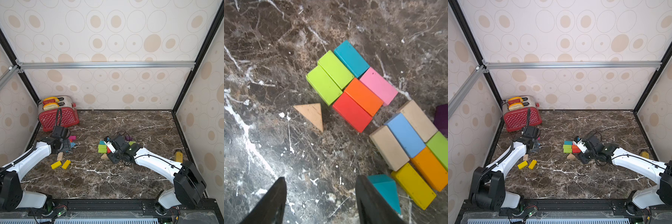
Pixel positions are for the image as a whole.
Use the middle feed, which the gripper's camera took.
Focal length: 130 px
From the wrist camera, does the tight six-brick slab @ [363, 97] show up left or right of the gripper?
right
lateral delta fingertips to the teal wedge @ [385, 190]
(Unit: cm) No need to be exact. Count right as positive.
9
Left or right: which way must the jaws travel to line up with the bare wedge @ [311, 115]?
left
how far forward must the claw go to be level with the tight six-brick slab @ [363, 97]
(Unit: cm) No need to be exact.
13
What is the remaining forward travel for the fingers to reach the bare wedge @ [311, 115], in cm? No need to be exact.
10
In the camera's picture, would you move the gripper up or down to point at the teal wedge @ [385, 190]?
down
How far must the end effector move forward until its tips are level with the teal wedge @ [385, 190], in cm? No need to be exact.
5
